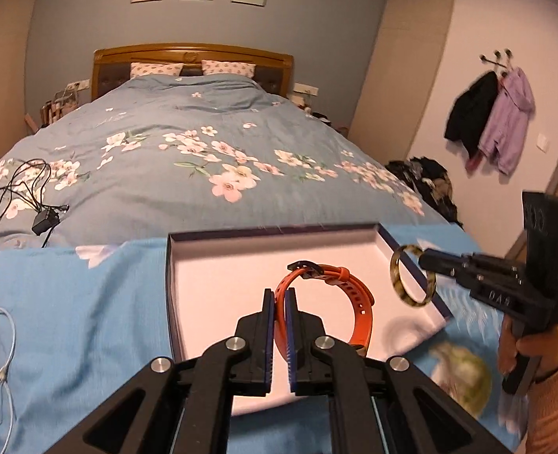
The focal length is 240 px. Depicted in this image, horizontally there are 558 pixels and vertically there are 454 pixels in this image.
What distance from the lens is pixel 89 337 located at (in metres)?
0.150

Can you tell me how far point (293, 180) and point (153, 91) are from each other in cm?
135.5

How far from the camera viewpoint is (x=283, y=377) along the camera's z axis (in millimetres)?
176

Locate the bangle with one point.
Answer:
(405, 287)

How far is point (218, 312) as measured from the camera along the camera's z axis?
0.218 meters

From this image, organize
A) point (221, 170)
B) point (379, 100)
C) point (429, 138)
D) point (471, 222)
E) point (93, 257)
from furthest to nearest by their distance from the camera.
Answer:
1. point (379, 100)
2. point (429, 138)
3. point (471, 222)
4. point (221, 170)
5. point (93, 257)

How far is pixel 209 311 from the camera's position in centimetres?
21.6

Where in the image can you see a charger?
(45, 222)

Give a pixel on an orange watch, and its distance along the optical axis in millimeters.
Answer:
(361, 307), 146 millimeters

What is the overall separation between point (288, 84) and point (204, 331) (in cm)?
235.8

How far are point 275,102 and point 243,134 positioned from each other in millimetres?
890

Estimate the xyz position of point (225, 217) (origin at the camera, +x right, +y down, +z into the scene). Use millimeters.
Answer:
(-101, -19, 448)

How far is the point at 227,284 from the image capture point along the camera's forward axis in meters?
0.248

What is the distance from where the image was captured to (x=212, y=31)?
151.2cm

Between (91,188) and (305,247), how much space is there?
46.1cm

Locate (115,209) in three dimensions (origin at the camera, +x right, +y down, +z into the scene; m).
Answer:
(-0.298, -0.034, 0.370)

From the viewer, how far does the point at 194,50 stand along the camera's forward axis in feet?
5.026

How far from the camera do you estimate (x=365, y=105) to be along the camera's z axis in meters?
2.245

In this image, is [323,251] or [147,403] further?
[323,251]

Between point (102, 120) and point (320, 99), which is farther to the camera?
point (320, 99)
